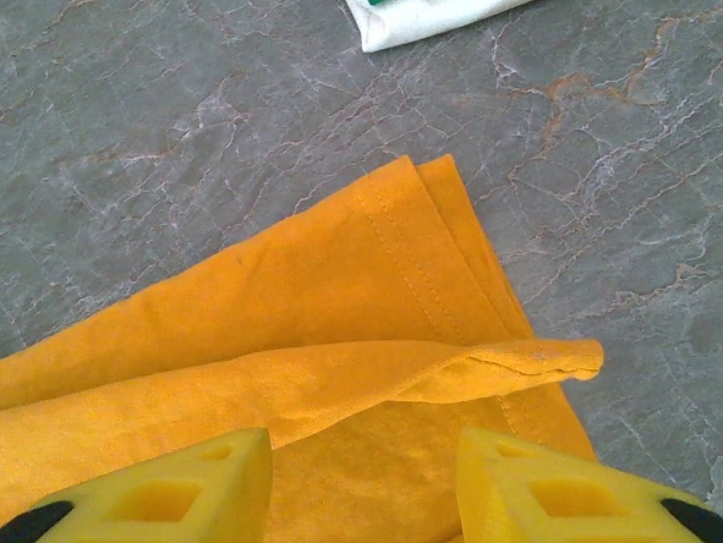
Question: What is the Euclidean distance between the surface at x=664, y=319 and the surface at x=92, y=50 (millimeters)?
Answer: ~259 mm

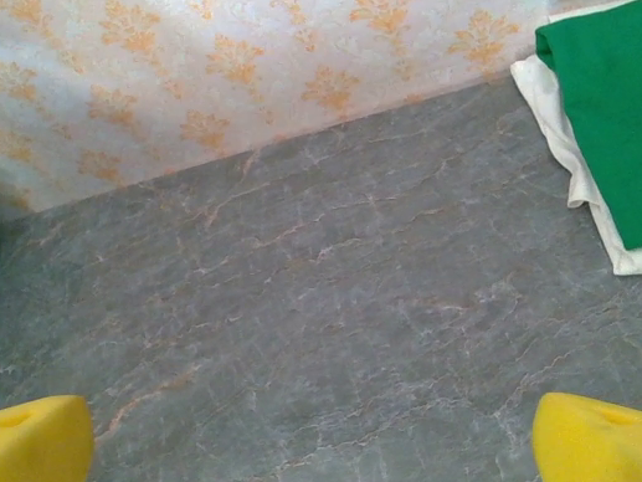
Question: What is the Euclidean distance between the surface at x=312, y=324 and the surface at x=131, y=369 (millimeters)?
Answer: ~170 mm

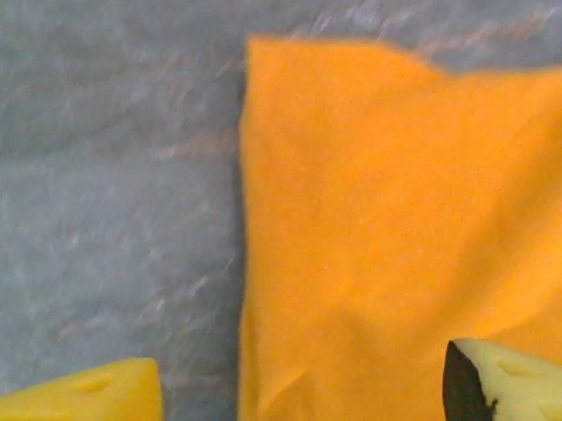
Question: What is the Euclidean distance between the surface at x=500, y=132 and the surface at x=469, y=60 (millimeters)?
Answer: ~39 mm

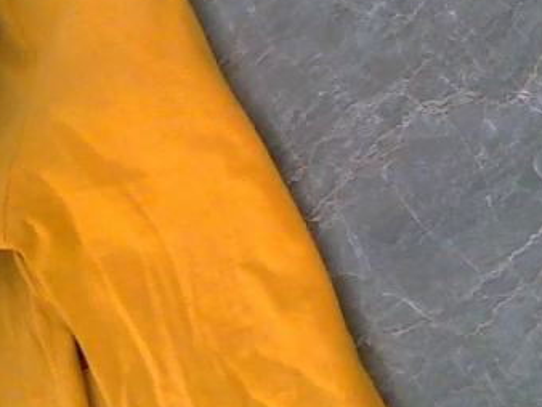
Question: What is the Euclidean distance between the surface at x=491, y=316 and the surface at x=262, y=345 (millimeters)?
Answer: ~84 mm

